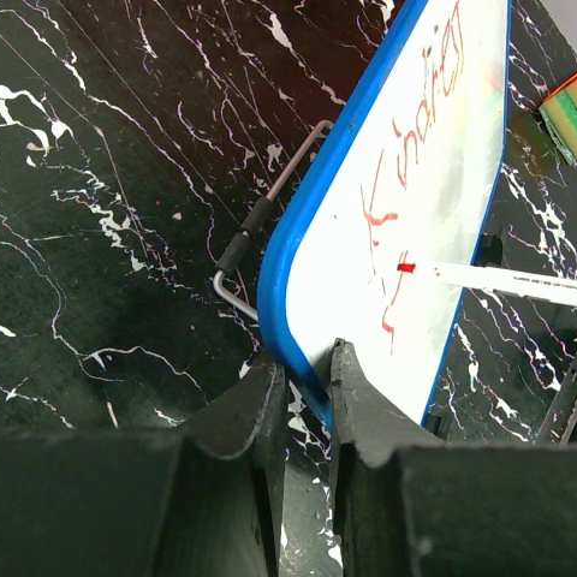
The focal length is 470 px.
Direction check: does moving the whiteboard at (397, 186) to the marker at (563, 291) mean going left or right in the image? right
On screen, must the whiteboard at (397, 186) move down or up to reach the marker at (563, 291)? down
